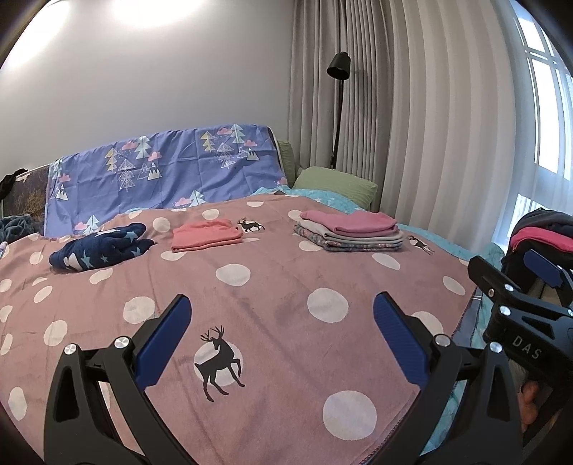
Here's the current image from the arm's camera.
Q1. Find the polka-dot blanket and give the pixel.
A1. (271, 286)

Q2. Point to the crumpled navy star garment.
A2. (100, 248)

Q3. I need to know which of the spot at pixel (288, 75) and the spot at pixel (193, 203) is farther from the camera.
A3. the spot at pixel (288, 75)

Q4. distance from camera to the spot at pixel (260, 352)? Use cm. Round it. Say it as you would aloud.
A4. twenty-seven centimetres

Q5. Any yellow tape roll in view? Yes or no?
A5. no

